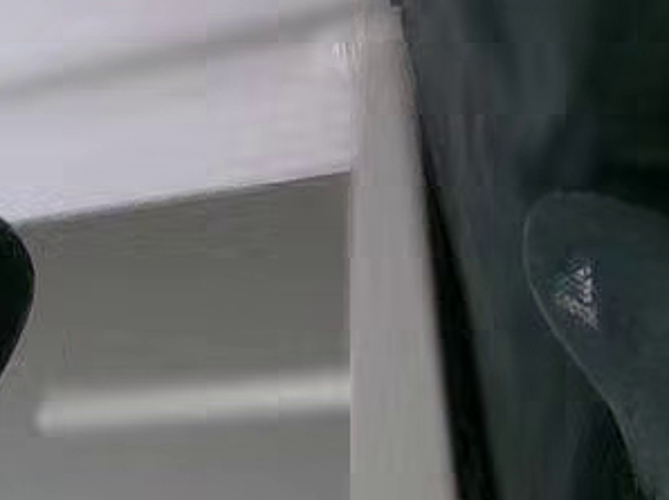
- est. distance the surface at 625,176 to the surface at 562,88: 0.6 inches
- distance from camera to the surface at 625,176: 3.7 inches
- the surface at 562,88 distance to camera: 4.1 inches
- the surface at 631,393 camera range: 3.4 inches
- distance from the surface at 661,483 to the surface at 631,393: 0.3 inches
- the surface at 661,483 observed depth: 3.4 inches
